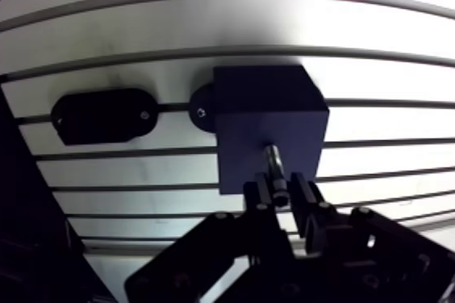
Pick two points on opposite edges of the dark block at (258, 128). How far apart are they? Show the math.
Physical span ≈ 7.5 cm
Edge pixels: (214, 130), (326, 127)
Apparent span = √((326 - 214)² + (130 - 127)²) = 112 px
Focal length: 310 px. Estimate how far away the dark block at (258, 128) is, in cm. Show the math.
Depth = focal length · physical span / apparent span = 310 · 7.5 / 112 = 20.8 cm
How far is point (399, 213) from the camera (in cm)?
38.5
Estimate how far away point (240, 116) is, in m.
0.19
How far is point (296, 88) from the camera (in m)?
0.21
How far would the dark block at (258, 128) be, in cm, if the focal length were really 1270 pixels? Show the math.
Depth = focal length · physical span / apparent span = 1270 · 7.5 / 112 = 85.0 cm
